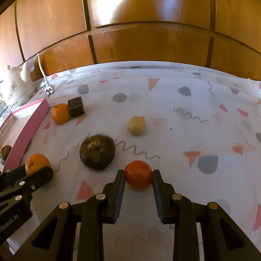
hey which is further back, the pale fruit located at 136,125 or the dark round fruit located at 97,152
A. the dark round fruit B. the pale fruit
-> B.
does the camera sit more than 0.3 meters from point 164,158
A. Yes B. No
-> B.
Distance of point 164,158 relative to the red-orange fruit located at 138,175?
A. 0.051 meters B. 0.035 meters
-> A.
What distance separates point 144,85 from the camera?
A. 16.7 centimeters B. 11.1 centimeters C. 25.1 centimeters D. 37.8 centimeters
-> C.
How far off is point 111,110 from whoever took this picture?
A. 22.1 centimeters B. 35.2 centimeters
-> A.
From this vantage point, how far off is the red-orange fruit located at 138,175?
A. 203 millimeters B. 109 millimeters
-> B.
